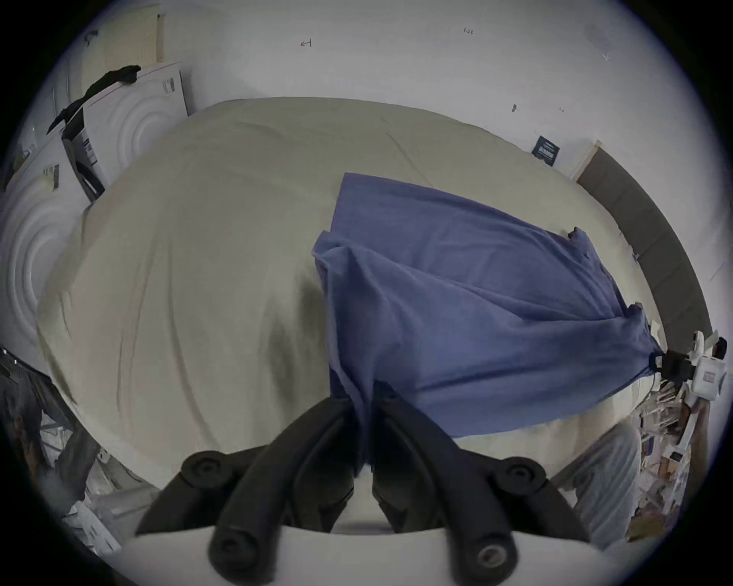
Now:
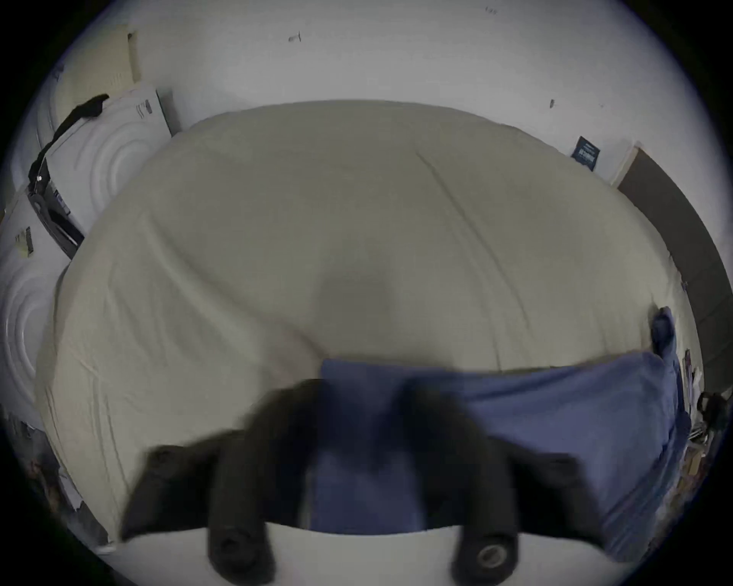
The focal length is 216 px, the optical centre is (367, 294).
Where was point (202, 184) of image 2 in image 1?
[253, 138]
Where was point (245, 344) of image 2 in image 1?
[304, 190]
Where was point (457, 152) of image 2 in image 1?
[418, 136]
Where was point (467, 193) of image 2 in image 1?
[418, 153]
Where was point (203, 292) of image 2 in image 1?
[274, 176]
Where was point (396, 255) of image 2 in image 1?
[376, 169]
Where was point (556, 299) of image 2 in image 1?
[466, 197]
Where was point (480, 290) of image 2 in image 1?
[416, 184]
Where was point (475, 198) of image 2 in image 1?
[422, 156]
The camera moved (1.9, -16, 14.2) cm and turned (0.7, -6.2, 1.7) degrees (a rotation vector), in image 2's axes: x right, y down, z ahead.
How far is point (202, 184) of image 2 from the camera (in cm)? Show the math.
Match in image 1: (253, 138)
Lens distortion: too large to triangulate
Depth by eye ≈ 21.5 cm
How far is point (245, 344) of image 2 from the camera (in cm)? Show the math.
Match in image 1: (304, 190)
Lens distortion: too large to triangulate
Depth by eye ≈ 12.0 cm
